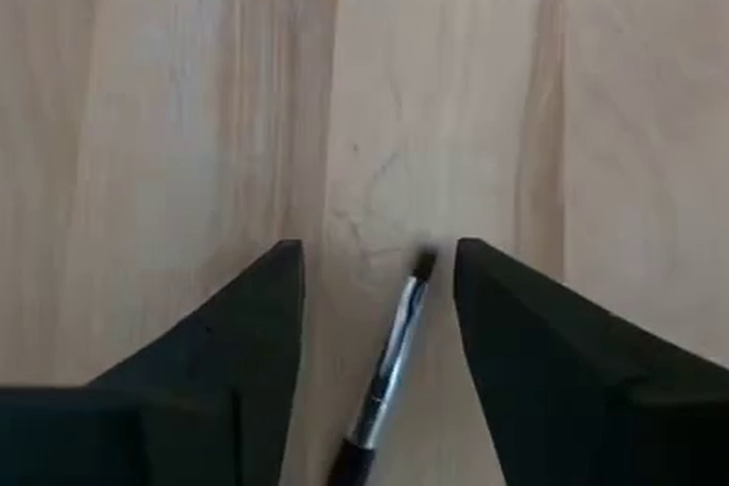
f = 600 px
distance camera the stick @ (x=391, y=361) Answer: 103mm
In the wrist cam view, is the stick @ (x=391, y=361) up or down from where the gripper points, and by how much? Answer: down 13mm
